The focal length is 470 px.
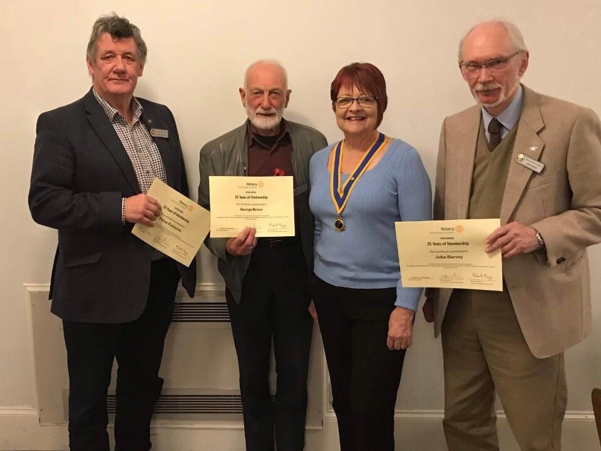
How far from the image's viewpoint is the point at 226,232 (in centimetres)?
184

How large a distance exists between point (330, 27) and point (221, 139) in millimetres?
777

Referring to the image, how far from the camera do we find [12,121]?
2430 mm

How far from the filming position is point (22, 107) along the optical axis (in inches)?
95.1

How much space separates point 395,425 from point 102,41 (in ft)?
7.69

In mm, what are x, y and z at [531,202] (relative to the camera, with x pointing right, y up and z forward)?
(759, 77, 1543)

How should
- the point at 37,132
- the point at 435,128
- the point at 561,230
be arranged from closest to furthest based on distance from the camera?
the point at 561,230
the point at 37,132
the point at 435,128

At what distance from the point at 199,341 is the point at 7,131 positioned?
1.46 m

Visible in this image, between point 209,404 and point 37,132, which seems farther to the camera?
point 209,404

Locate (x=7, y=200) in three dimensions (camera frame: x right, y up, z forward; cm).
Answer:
(-153, 13, 250)

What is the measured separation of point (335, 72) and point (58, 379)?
2.21 metres

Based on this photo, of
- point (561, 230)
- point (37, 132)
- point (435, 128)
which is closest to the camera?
point (561, 230)

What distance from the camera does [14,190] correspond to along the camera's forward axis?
249 centimetres

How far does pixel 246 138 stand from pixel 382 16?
899 mm

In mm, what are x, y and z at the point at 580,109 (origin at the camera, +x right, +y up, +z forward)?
(902, 374, 1508)

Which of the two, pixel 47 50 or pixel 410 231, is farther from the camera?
pixel 47 50

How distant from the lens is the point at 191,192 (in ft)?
8.14

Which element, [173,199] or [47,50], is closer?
[173,199]

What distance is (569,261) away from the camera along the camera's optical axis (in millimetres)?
1593

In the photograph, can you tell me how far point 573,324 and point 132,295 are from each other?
1667 mm

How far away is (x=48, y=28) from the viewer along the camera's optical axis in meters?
2.35

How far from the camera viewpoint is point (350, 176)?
1.75m

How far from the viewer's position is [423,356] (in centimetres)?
251
